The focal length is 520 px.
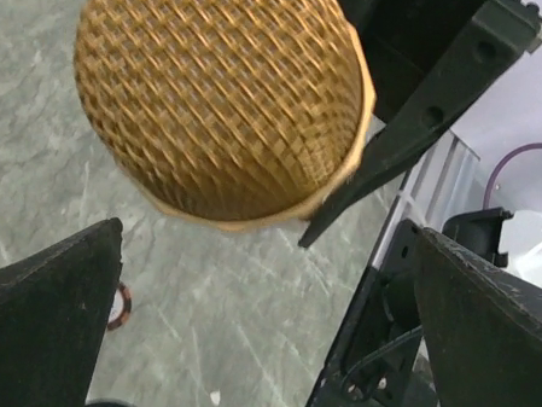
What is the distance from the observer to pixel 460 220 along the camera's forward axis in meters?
0.451

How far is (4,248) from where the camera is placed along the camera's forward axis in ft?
1.200

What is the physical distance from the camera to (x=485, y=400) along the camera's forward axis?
0.307 feet

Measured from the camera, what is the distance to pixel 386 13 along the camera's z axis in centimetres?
20.7

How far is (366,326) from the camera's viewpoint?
497 millimetres

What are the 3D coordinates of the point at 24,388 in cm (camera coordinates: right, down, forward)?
(-4.5, 3.4, 9.8)

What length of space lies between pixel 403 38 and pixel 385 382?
0.363 meters

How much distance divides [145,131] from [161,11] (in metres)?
0.021

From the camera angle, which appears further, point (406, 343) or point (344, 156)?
point (406, 343)

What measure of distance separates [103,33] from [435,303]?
0.093 m

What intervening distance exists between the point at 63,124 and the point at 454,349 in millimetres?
383

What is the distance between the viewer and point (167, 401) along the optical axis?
386 mm

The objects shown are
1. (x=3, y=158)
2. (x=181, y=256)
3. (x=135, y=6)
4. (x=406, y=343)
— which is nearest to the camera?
(x=135, y=6)

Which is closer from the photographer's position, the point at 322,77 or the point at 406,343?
the point at 322,77

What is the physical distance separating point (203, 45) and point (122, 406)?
33.7 cm

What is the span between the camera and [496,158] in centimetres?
70.0

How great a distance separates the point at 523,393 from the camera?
0.079 m

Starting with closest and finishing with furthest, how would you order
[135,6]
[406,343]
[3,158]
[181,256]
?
[135,6], [3,158], [181,256], [406,343]

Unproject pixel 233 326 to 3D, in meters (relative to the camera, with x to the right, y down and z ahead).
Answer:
(-0.030, 0.100, 0.435)

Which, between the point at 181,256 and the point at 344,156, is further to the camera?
the point at 181,256

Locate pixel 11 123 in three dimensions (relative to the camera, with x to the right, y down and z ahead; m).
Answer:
(-0.198, -0.061, 0.399)

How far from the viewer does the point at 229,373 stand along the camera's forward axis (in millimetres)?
419
